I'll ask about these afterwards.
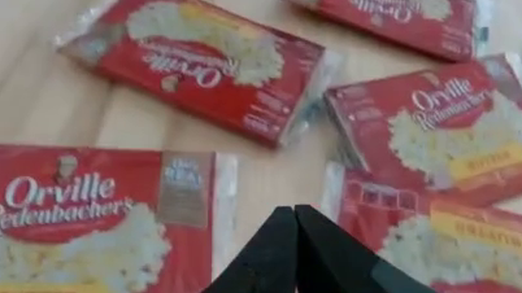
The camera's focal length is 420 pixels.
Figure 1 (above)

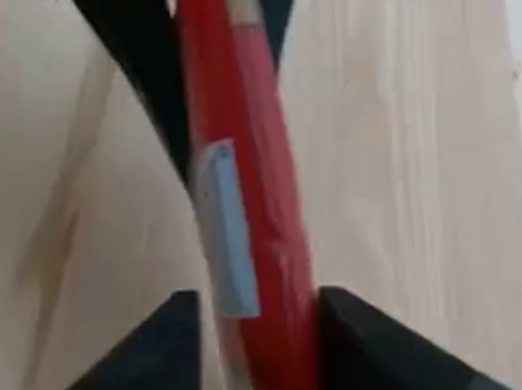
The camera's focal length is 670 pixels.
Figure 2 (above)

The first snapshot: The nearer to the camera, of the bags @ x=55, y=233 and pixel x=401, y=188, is the bags @ x=55, y=233.
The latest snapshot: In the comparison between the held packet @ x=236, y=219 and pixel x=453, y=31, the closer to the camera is the held packet @ x=236, y=219.
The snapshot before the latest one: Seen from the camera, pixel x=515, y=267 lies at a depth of 219 millimeters.
